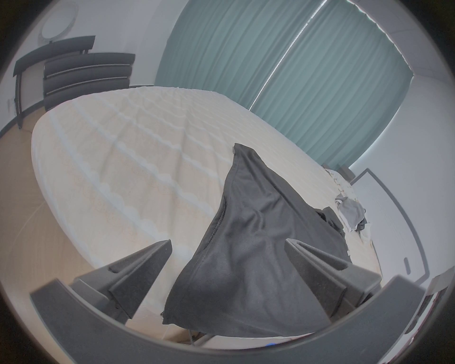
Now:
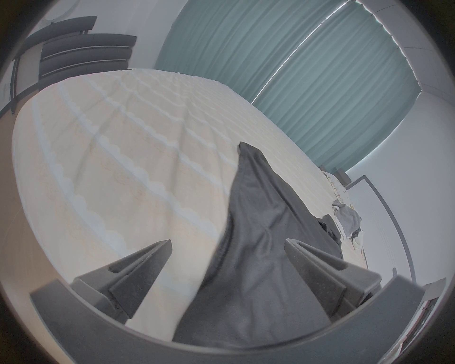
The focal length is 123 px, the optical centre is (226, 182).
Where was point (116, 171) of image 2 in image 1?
[134, 166]
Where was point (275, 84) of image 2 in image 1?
[270, 89]
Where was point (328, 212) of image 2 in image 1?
[329, 205]
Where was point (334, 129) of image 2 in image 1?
[332, 126]
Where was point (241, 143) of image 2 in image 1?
[235, 144]
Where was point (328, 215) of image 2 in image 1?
[328, 208]
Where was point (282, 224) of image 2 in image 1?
[275, 210]
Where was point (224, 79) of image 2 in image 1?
[221, 89]
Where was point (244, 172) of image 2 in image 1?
[238, 167]
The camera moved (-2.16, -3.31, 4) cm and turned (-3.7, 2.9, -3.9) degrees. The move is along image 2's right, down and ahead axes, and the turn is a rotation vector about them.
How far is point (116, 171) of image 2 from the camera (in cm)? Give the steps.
Same point in image 1: (134, 166)
Lens distortion: too large to triangulate
Estimated depth ≈ 11.8 cm
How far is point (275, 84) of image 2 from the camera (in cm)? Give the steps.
Same point in image 1: (270, 89)
Lens distortion: too large to triangulate
Estimated depth ≈ 117.1 cm
